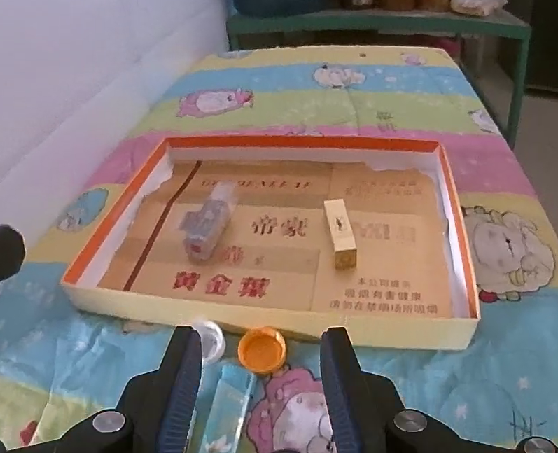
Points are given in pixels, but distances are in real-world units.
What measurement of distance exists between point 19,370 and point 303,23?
1014 mm

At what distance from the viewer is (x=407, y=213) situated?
374 millimetres

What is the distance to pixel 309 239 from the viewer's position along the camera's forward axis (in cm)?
35.9

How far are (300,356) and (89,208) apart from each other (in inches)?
11.31

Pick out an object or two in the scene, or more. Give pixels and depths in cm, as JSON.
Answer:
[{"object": "shallow cardboard tray", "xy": [457, 231], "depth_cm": 32.3}, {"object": "gold lighter", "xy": [345, 234], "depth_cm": 33.4}, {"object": "patterned lighter", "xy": [207, 225], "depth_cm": 35.4}, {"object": "turquoise lighter", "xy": [225, 427], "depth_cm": 23.0}]

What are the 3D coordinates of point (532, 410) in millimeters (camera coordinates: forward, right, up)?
(221, 161, -115)

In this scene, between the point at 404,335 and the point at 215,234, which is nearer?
the point at 404,335

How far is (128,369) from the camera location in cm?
27.6

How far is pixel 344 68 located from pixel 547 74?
1687 mm

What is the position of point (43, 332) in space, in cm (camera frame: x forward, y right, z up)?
(30.3, -18.9, -8.5)

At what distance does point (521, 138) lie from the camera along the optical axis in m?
1.51

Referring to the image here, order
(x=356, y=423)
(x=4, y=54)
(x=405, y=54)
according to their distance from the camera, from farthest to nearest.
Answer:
(x=405, y=54) → (x=4, y=54) → (x=356, y=423)

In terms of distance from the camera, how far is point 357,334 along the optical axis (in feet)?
0.88

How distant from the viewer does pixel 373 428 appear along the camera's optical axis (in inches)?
3.12

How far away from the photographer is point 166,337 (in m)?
0.29

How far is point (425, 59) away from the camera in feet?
2.35

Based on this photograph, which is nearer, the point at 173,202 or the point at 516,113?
the point at 173,202

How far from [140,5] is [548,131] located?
1.67m
